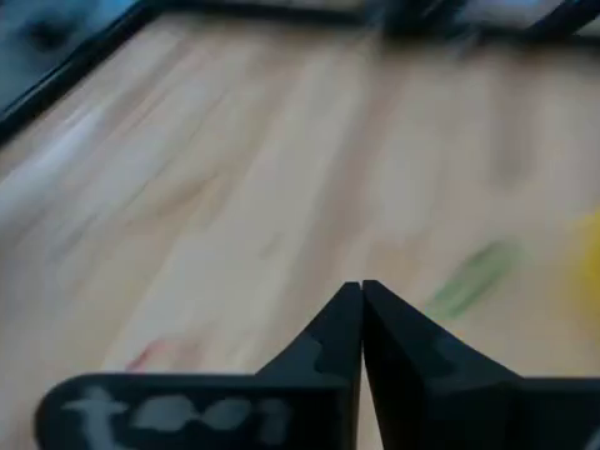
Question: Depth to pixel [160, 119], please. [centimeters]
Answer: About 43.7 centimeters

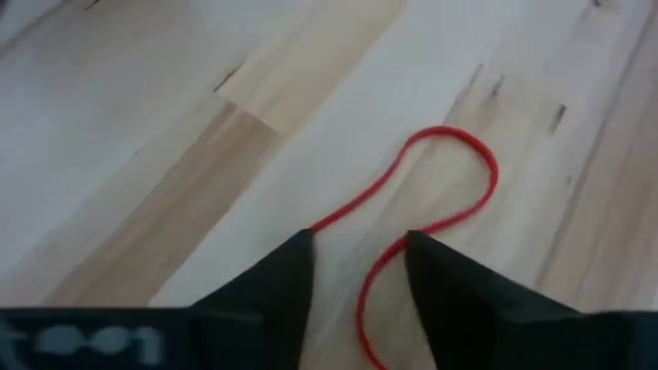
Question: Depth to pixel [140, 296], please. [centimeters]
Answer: About 9.1 centimeters

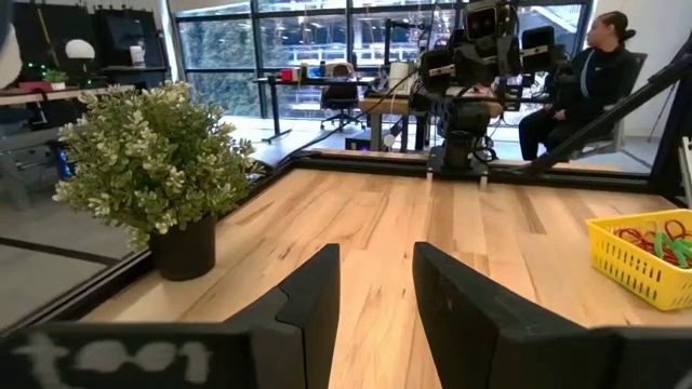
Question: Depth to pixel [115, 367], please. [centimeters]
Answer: About 3.6 centimeters

